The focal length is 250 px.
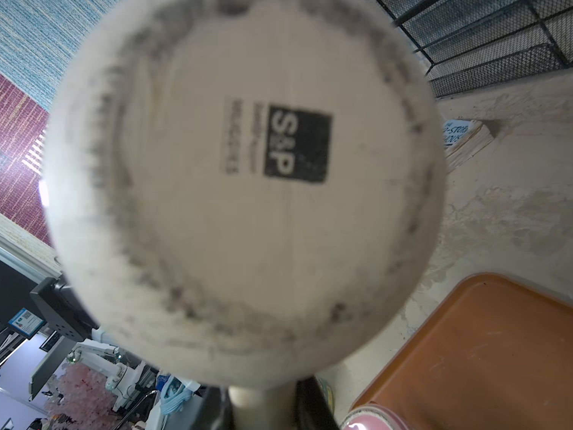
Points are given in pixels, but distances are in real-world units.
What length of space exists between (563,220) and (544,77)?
308 millimetres

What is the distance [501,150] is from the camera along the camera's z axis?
454mm

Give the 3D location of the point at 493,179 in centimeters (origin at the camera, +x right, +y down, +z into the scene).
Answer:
(32.1, -5.2, 43.1)

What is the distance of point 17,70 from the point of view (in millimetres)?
528

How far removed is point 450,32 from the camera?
55.8 cm

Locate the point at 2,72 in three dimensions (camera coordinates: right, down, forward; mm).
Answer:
(-661, -309, 522)

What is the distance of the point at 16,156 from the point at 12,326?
1.524ft

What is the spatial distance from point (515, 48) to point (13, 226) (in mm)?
1162

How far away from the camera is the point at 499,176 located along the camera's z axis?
0.426m

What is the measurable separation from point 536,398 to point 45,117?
37.13 inches

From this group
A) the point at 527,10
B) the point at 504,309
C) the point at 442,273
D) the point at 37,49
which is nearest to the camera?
the point at 504,309

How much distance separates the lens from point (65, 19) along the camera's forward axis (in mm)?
530

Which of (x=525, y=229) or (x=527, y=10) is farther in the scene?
(x=527, y=10)

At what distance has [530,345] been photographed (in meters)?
0.278

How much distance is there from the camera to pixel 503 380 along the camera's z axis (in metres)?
0.276

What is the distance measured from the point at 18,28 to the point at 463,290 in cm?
97.8

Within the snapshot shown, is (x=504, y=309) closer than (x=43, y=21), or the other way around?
(x=504, y=309)

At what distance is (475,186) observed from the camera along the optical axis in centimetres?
44.8

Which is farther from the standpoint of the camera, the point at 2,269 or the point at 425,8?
the point at 2,269

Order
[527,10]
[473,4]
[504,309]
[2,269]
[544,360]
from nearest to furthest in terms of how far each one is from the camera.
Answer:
1. [544,360]
2. [504,309]
3. [527,10]
4. [473,4]
5. [2,269]

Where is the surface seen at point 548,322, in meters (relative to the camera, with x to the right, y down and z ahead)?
(0.256, 0.098, 0.279)

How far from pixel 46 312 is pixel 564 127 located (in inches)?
31.35

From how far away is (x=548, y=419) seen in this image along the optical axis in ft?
0.791
